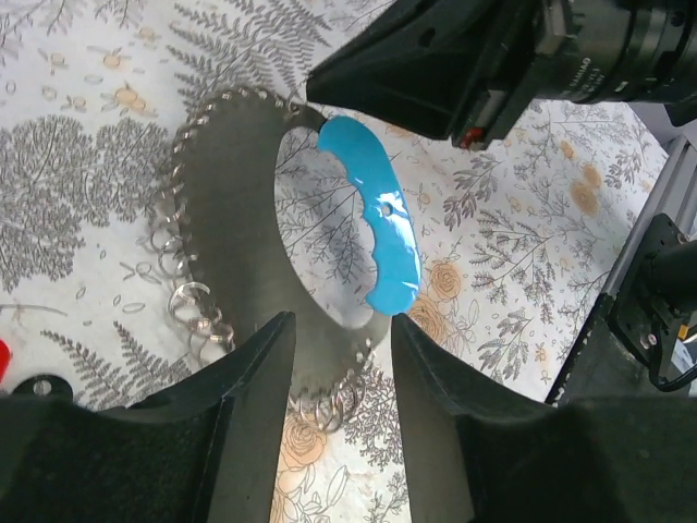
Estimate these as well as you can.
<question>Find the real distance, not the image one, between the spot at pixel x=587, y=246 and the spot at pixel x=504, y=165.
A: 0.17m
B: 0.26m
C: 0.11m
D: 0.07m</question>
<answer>C</answer>
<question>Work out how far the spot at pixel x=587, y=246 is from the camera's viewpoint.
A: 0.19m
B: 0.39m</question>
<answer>B</answer>
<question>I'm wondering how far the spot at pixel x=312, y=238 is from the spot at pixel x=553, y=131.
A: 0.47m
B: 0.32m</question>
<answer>B</answer>
